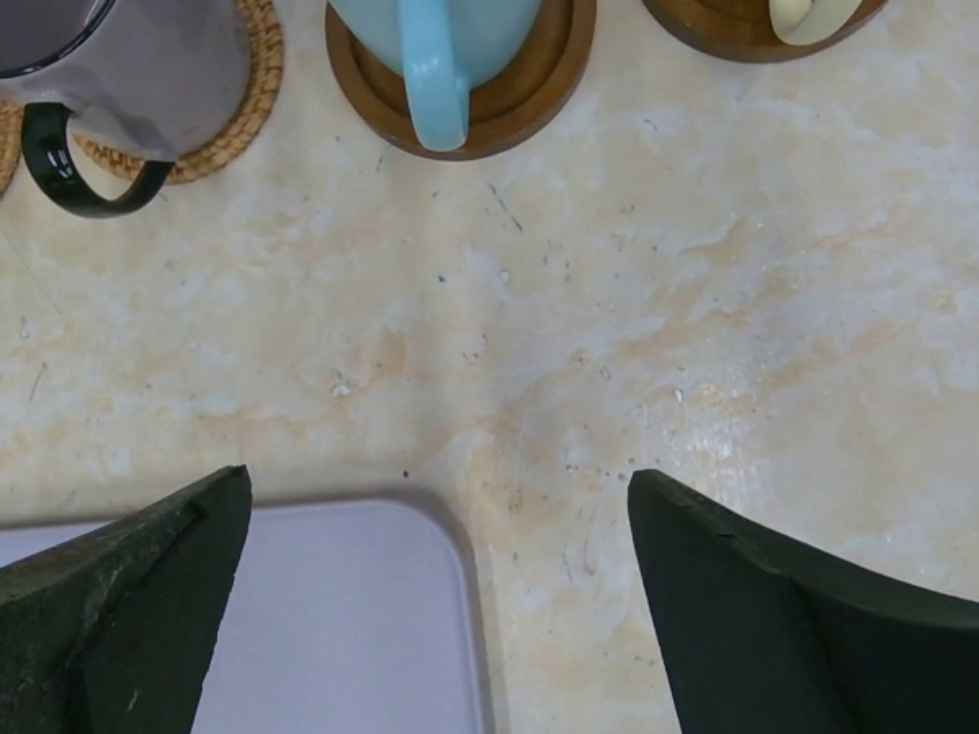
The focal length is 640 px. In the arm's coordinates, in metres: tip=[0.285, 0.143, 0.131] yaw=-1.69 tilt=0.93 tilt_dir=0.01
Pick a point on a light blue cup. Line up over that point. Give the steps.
Light blue cup: pixel (447, 46)
Where the gripper would land: (490, 458)
Error right in the picture ≈ 0.000 m
Error up in the picture ≈ 0.109 m
Picture right, in the arm's axes = (cos(yaw), sin(yaw)) = (cos(-1.69), sin(-1.69)) = (-0.119, -0.993)
Picture up, in the arm's axes = (-sin(yaw), cos(yaw)) = (0.993, -0.119)
Move = error right × picture right + error up × picture up = 0.000 × (-0.119, -0.993) + 0.109 × (0.993, -0.119) = (0.108, -0.013) m
Target = tip + move = (0.285, 0.143) + (0.108, -0.013) = (0.393, 0.130) m
Length of the move = √(0.108² + (-0.013)²) = 0.109 m
Lined up before moving (within 0.02 m)? 0.109 ≥ 0.02, so no
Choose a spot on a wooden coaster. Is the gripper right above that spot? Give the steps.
Wooden coaster: pixel (512, 105)
Where the gripper would land: (490, 458)
Error right in the picture ≈ 0.011 m
Error up in the picture ≈ 0.139 m
Picture right, in the arm's axes = (cos(yaw), sin(yaw)) = (cos(-1.69), sin(-1.69)) = (-0.119, -0.993)
Picture up, in the arm's axes = (-sin(yaw), cos(yaw)) = (0.993, -0.119)
Move = error right × picture right + error up × picture up = 0.011 × (-0.119, -0.993) + 0.139 × (0.993, -0.119) = (0.137, -0.027) m
Target = tip + move = (0.285, 0.143) + (0.137, -0.027) = (0.422, 0.116) m
Length of the move = √(0.137² + (-0.027)²) = 0.140 m
Lined up (within 0.02 m)? 0.140 ≥ 0.02, so no
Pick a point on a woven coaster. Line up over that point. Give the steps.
Woven coaster: pixel (247, 121)
Where the gripper would land: (490, 458)
Error right in the picture ≈ -0.103 m
Error up in the picture ≈ 0.142 m
Picture right, in the arm's axes = (cos(yaw), sin(yaw)) = (cos(-1.69), sin(-1.69)) = (-0.119, -0.993)
Picture up, in the arm's axes = (-sin(yaw), cos(yaw)) = (0.993, -0.119)
Move = error right × picture right + error up × picture up = -0.103 × (-0.119, -0.993) + 0.142 × (0.993, -0.119) = (0.153, 0.085) m
Target = tip + move = (0.285, 0.143) + (0.153, 0.085) = (0.438, 0.228) m
Length of the move = √(0.153² + 0.085²) = 0.175 m
Lined up before moving (within 0.02 m)? 0.175 ≥ 0.02, so no
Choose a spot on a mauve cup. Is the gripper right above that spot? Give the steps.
Mauve cup: pixel (146, 76)
Where the gripper would land: (490, 458)
Error right in the picture ≈ -0.108 m
Error up in the picture ≈ 0.129 m
Picture right, in the arm's axes = (cos(yaw), sin(yaw)) = (cos(-1.69), sin(-1.69)) = (-0.119, -0.993)
Picture up, in the arm's axes = (-sin(yaw), cos(yaw)) = (0.993, -0.119)
Move = error right × picture right + error up × picture up = -0.108 × (-0.119, -0.993) + 0.129 × (0.993, -0.119) = (0.141, 0.092) m
Target = tip + move = (0.285, 0.143) + (0.141, 0.092) = (0.426, 0.235) m
Length of the move = √(0.141² + 0.092²) = 0.168 m
Lined up (within 0.02 m)? 0.168 ≥ 0.02, so no
